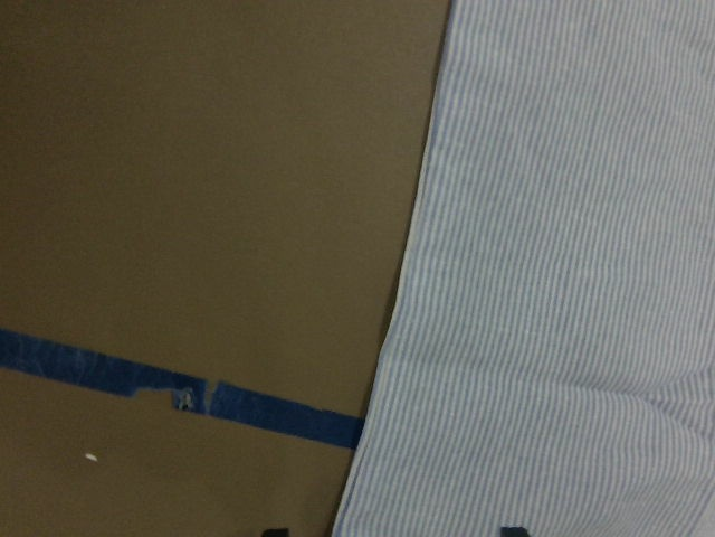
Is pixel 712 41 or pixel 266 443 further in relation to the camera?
pixel 712 41

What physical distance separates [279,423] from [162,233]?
0.06 m

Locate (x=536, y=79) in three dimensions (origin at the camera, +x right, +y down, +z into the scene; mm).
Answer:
(58, -62, 169)

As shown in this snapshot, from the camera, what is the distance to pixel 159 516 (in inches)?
5.75

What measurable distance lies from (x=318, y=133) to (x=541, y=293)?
8.9 centimetres

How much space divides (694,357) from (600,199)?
71mm

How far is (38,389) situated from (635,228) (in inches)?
7.60

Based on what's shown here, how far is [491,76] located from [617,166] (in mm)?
56

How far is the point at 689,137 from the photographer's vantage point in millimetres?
187

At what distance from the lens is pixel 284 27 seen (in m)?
0.15

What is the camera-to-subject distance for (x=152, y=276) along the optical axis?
0.469 feet

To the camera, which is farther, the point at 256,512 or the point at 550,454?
the point at 550,454

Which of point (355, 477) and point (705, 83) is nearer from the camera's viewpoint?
point (355, 477)

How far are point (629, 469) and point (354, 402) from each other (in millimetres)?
102

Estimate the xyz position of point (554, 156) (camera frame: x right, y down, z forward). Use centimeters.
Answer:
(6.5, -3.8, 17.3)

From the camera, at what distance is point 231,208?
5.80 inches

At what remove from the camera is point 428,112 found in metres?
0.16

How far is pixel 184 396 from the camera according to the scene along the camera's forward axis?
0.480 ft

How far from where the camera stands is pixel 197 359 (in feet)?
0.48

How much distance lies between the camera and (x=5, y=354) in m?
0.14

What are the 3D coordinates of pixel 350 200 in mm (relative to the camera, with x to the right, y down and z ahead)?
(-2, -21, 156)
